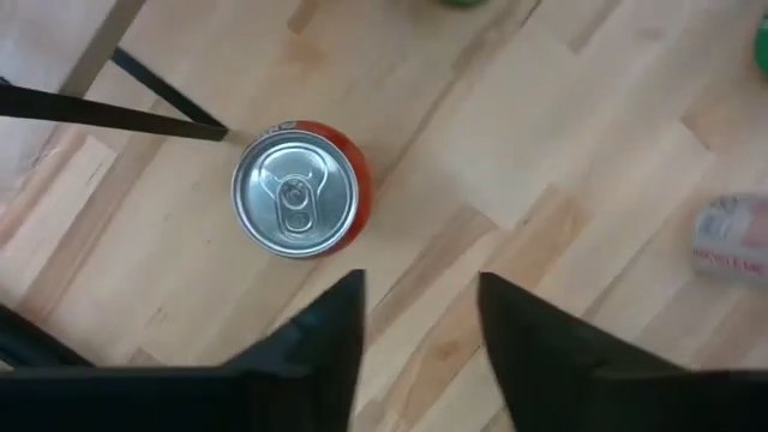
To aim at the thin black shelf leg @ (108, 111), where should the TCP go, across and up or down? A rough figure will do.
Left by 0.13 m, up by 0.04 m.
Distance the end effector must still advance to draw even with the thin black shelf leg @ (108, 111)? A rough figure will do.
0.07 m.
Say how far the tool tip is from the orange can @ (294, 205). A rough figure will do.
0.08 m.
